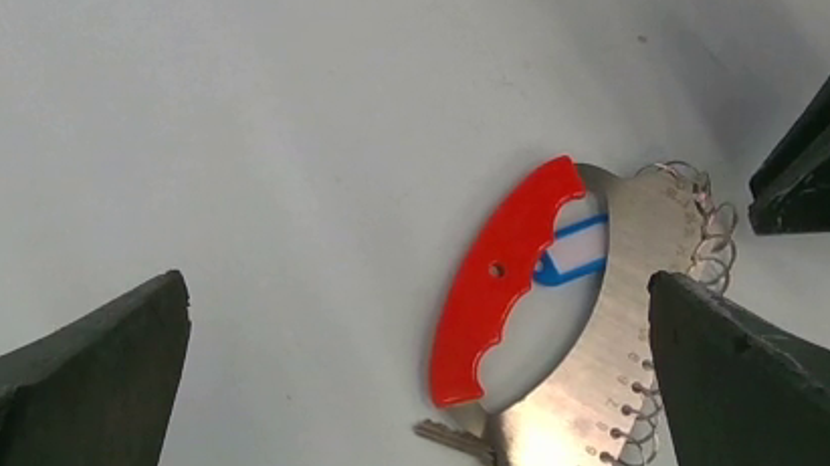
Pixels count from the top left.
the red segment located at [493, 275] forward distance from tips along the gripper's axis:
10.3 cm
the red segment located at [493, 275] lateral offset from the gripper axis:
3.2 cm right
